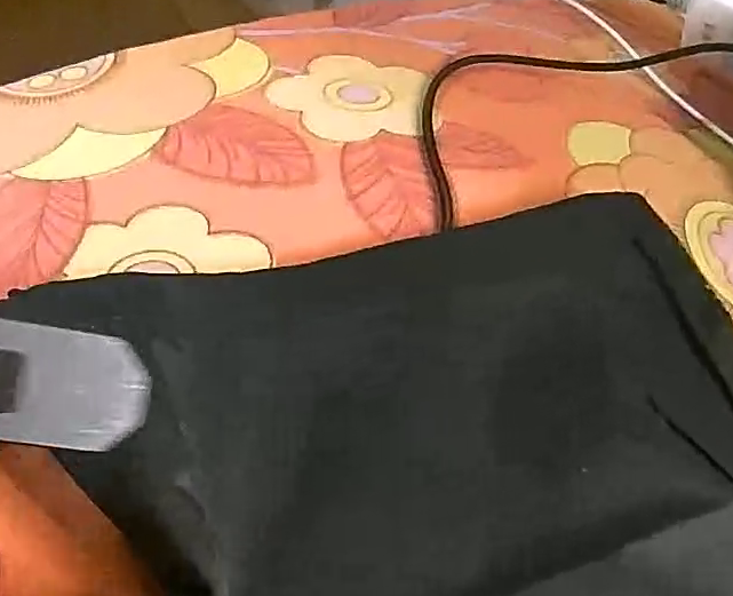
**Range to the surface at (17, 125)?**
About 0.208 m.

**Report the depth value at the surface at (359, 429).**
About 0.133 m.

**Which of the surface at (492, 453) and the surface at (582, 12) is at the front, depth-wise?**
The surface at (492, 453).

**Given the surface at (142, 508) and the surface at (534, 339), return the one closer to the camera.**
The surface at (142, 508).

**Could you estimate how far the surface at (224, 104) is from the camera?**
About 0.221 m.

